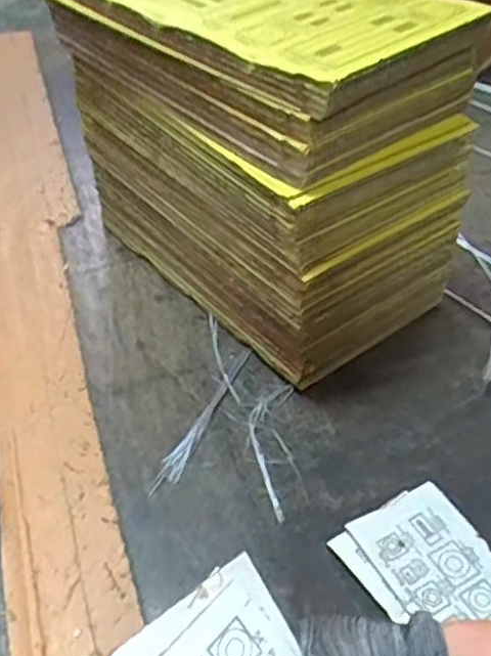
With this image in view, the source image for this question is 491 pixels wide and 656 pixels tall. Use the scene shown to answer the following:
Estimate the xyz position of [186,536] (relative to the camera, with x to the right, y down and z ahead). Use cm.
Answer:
(-5.1, 18.0, 58.9)

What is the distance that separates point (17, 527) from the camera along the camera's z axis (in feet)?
1.954

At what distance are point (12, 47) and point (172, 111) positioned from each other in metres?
0.929

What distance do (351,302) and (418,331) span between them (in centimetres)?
14.0

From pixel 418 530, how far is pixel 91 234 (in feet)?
1.884

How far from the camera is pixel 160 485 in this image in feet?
2.055

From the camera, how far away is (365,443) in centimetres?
66.8

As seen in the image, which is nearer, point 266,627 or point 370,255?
point 266,627

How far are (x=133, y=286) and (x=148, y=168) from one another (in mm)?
155

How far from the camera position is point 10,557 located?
57.6 centimetres

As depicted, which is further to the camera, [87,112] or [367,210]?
[87,112]

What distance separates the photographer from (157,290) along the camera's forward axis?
84.1 cm

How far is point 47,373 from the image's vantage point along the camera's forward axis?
2.412 ft

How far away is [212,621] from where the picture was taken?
1.166ft

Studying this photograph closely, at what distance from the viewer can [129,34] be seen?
66.2 centimetres

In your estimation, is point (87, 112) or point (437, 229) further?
point (87, 112)

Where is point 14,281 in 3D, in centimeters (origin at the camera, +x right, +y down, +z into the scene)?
(-28.4, -5.6, 85.5)

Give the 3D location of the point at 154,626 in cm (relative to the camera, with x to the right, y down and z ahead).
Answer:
(-4.6, 15.2, 34.4)

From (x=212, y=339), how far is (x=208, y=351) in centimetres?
1.7

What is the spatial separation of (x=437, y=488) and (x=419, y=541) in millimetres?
57

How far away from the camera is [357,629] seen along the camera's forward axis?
372mm

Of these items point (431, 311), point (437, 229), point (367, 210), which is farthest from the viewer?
point (431, 311)

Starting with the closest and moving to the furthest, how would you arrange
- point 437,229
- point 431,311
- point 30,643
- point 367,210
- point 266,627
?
point 266,627 → point 30,643 → point 367,210 → point 437,229 → point 431,311
